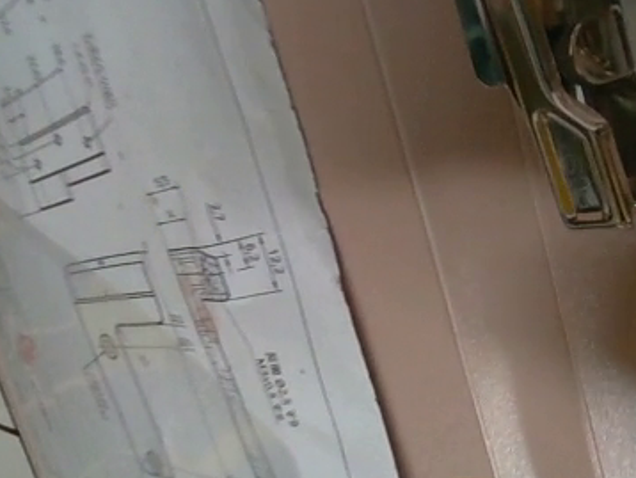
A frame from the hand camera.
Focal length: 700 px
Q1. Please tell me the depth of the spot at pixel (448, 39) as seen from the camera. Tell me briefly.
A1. The spot at pixel (448, 39) appears at a camera distance of 4.1 inches.

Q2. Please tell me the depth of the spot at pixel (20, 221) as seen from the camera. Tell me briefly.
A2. The spot at pixel (20, 221) appears at a camera distance of 8.9 inches.

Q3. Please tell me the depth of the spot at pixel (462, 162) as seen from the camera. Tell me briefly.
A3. The spot at pixel (462, 162) appears at a camera distance of 4.3 inches.

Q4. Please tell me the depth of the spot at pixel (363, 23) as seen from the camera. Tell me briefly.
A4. The spot at pixel (363, 23) appears at a camera distance of 4.5 inches.

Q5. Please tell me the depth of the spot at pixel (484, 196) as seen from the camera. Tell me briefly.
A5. The spot at pixel (484, 196) appears at a camera distance of 4.3 inches.

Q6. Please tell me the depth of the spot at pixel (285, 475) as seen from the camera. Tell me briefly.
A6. The spot at pixel (285, 475) appears at a camera distance of 6.6 inches.

